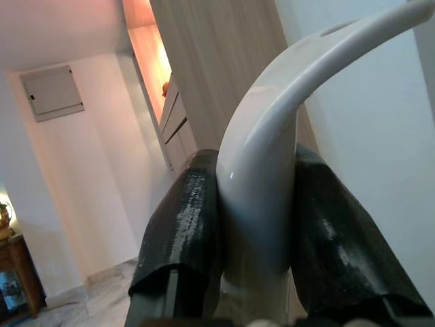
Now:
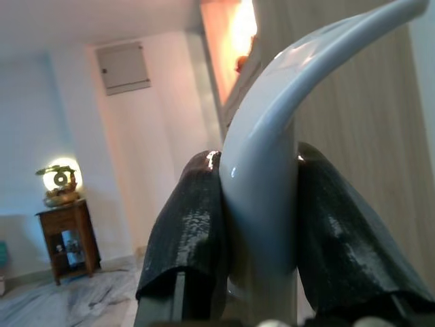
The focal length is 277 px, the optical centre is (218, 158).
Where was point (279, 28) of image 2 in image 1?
[190, 64]
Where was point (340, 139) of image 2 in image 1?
hidden
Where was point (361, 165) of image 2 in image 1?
hidden
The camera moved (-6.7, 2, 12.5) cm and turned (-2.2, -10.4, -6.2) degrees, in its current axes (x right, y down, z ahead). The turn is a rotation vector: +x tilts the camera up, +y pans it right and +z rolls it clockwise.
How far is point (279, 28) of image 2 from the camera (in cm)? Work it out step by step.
Same point in image 1: (190, 64)
Lens distortion: small
Without the rotation = (190, 64) rotated by (2.2, 10.4, 6.2) degrees = (251, 52)
Parallax in x = 251 - 279 = -28 px
Pixels from centre = 251 - 218 = 33 px
Depth = (focal length · move right - pixels from centre · move ahead) / parallax = (277 · (-6.7) - 33 · 12.5) / (-28) = (-1855.9 - 412.5) / (-28) = -2268.4 / (-28) = 81.0 cm
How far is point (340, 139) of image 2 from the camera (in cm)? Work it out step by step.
Same point in image 1: hidden, so can't triangulate
Estimated depth ≈ 85.2 cm
